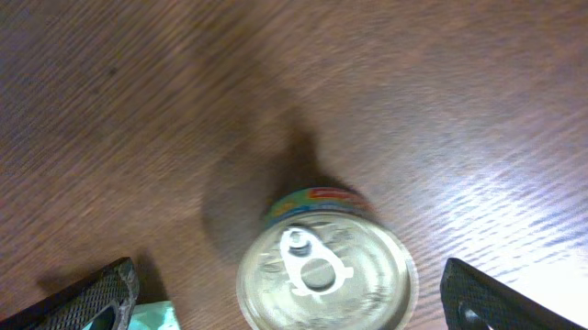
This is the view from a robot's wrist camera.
Tell me the distance from the camera to the spot at column 43, row 89. Measure in cm.
14.5 cm
how far away is the spot at column 529, row 291 from the camera in this shot
Measure in cm.
15.9 cm
At what distance from the camera does the spot at column 483, row 193 appear, in cm?
14.6 cm
What is the distance between the camera and the spot at column 102, row 274, in cm?
7.9 cm
How much distance separates the camera from the spot at column 469, row 87, in cm?
13.3 cm
At what distance from the camera does the spot at column 443, row 266 appear, in cm?
15.8 cm
What distance is the spot at column 90, row 288 from the camera at, in cm?
7.3 cm
need distance the spot at column 443, row 266 to the spot at column 529, row 291
Measure in cm.
4.9 cm
